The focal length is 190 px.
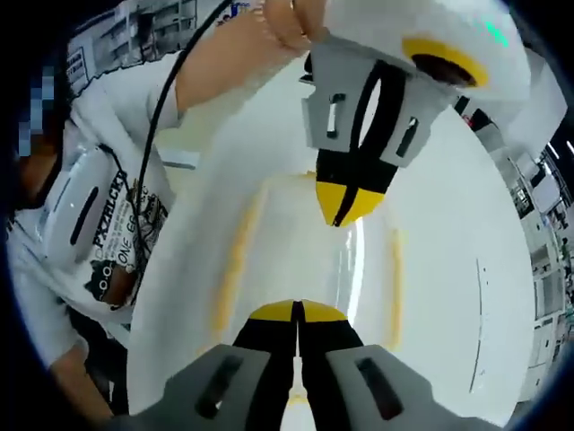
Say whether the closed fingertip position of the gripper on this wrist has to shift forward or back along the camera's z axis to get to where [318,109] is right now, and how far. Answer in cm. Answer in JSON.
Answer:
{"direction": "back", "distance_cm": 4.0}

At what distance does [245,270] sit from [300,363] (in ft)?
0.38

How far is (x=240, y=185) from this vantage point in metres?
0.25

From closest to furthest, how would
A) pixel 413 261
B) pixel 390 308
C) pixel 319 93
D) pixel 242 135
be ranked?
1. pixel 319 93
2. pixel 390 308
3. pixel 413 261
4. pixel 242 135

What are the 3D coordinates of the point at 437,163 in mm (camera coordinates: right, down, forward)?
(352, -137, 368)

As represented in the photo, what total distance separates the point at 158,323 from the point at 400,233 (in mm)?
339

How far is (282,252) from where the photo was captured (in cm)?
21.1

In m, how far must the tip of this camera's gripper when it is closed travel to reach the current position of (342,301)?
0.08

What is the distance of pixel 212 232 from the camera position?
0.691ft

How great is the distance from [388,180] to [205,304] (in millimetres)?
204

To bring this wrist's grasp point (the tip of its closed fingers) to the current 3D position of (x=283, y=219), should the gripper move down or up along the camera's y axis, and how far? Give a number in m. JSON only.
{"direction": "up", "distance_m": 0.054}

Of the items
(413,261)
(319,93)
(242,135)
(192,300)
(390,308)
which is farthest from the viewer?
(242,135)

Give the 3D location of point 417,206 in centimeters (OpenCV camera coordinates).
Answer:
(20.6, -2.0, 28.0)

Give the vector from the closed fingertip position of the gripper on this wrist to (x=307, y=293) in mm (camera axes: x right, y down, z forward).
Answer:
(-1, 25, 65)

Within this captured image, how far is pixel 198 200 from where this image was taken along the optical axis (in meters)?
0.23

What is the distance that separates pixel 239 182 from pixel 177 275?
0.482 feet

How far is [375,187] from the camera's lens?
115 millimetres

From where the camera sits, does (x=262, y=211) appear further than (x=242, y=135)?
No

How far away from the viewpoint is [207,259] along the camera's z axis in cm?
19.4

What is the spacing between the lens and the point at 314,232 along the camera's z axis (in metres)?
0.23

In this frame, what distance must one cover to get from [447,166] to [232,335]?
1.906 ft

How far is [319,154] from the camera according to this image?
0.350 feet

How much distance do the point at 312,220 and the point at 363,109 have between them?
16.3cm

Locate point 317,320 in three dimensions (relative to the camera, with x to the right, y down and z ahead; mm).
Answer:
(9, 49, 81)

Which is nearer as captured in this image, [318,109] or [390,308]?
[318,109]

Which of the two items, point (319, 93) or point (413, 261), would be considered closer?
point (319, 93)

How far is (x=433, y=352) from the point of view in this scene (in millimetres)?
160
